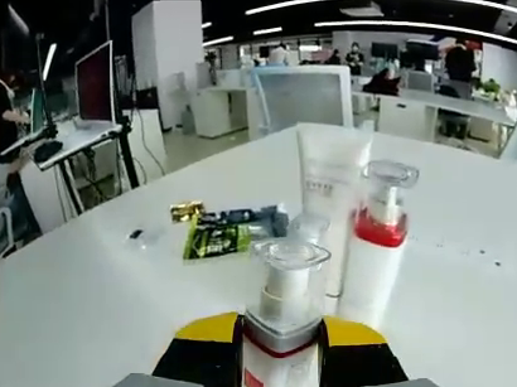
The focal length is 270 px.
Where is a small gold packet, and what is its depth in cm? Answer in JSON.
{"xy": [183, 212], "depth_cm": 45.6}
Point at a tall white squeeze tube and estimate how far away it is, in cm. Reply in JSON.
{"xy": [334, 153], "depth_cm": 18.5}
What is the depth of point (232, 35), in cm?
509.8
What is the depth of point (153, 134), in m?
1.944
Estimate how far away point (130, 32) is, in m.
4.056
